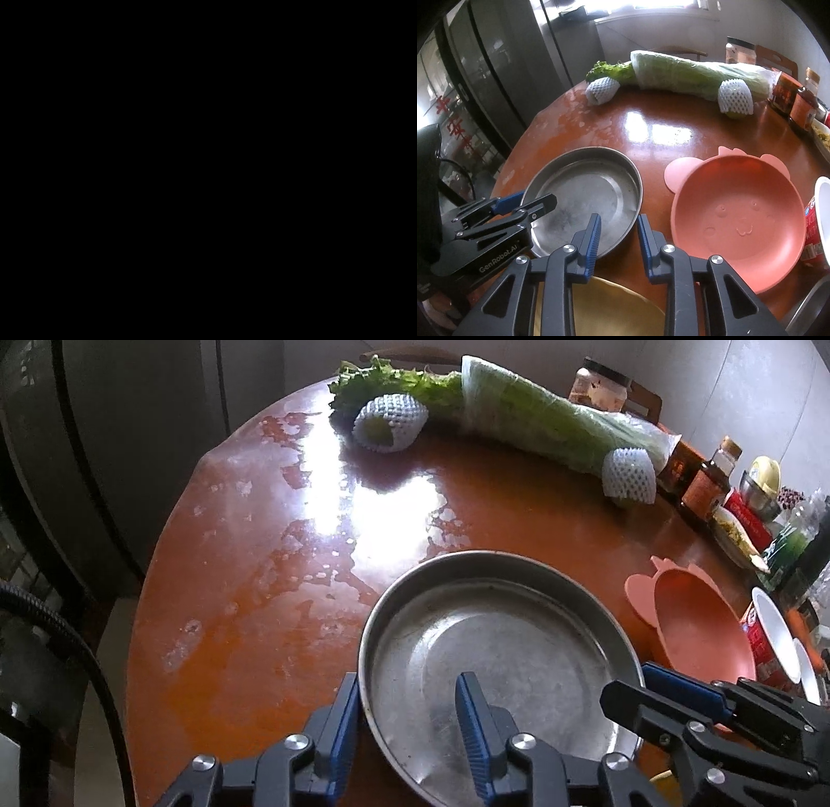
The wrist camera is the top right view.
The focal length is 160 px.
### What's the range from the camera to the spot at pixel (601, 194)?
~16.3 cm

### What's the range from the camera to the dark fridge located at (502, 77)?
~62.7 cm

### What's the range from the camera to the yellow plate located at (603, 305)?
~9.7 cm

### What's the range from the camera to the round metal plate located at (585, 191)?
~16.8 cm

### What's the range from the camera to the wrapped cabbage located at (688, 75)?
~21.7 cm

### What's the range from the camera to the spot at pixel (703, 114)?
~22.2 cm

